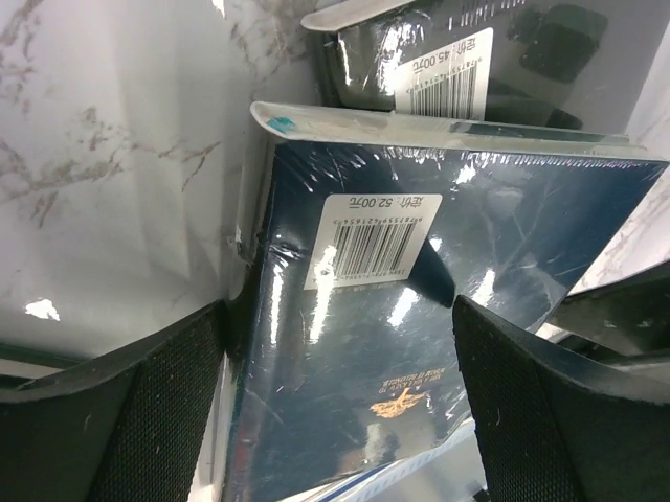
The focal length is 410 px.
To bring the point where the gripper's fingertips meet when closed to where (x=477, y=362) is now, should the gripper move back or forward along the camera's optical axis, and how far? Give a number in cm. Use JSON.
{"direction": "back", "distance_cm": 2.9}

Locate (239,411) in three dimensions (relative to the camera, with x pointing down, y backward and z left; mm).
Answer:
(56, -145, 36)

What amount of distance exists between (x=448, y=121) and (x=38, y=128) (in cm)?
10.2

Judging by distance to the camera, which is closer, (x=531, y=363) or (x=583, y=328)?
(x=531, y=363)

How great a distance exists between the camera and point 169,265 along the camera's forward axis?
0.128 metres

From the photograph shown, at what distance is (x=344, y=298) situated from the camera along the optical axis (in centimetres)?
12.5

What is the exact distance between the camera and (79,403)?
2.66 inches

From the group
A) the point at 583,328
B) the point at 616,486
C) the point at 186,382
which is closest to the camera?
the point at 616,486

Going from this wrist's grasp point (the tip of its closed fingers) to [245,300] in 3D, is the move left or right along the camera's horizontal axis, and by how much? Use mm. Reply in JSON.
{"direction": "left", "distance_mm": 26}

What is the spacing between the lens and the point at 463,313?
135 millimetres

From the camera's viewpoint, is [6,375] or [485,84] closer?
[6,375]

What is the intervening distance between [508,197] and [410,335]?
0.203ft

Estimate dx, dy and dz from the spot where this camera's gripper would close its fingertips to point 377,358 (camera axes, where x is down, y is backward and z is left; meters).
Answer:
(0.022, -0.007, -0.015)

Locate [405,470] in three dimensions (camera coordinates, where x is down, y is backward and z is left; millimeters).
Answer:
(221, -414, -65)

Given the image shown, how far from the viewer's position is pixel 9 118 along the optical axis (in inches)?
3.38

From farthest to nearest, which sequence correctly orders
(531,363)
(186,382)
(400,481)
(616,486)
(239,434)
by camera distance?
(400,481), (239,434), (186,382), (531,363), (616,486)

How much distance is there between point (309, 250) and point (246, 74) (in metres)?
0.049

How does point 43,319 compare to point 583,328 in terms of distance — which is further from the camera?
point 583,328

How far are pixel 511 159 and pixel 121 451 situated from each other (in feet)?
0.387

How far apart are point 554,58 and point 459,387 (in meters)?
0.151

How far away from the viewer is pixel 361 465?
0.229 m

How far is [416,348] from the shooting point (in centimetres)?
16.3

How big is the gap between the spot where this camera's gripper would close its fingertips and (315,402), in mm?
42

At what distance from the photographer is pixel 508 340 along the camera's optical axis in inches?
3.94

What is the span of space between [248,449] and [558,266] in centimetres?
14.6

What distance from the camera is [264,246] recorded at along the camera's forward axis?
101 mm

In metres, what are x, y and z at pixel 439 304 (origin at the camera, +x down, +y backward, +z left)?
(0.019, -0.149, -0.036)
